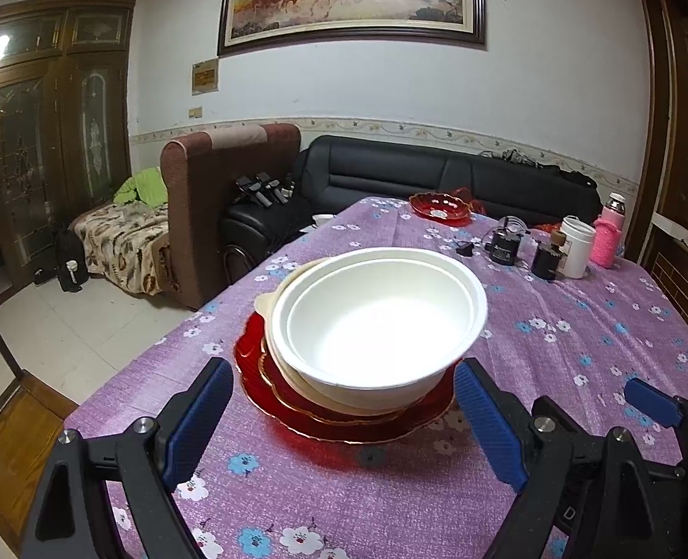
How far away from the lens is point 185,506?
0.487ft

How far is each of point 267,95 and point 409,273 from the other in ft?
7.03

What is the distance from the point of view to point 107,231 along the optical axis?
156.6 cm

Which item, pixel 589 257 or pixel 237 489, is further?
pixel 589 257

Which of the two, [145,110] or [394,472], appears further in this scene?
[145,110]

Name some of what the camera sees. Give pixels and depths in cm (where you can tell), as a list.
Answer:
- wooden chair (13, 442)
- cream plate (266, 306): 23.2 cm

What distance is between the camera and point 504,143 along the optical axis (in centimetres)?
150.3

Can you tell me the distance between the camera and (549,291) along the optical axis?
44.8cm

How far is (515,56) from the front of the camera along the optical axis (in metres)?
1.22

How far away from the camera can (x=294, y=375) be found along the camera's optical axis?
0.20 metres

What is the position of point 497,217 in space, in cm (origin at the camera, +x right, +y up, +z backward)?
(81.2, 32.8, -144.3)

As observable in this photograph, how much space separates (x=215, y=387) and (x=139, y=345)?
5.155 ft

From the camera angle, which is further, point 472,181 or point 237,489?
point 472,181

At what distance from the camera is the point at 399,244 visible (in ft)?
1.92

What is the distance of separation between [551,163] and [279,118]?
71.89 inches

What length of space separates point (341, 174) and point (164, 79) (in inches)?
82.78

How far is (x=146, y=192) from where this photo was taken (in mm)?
2090

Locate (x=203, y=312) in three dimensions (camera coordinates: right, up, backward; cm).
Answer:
(-17.8, -4.2, -35.6)
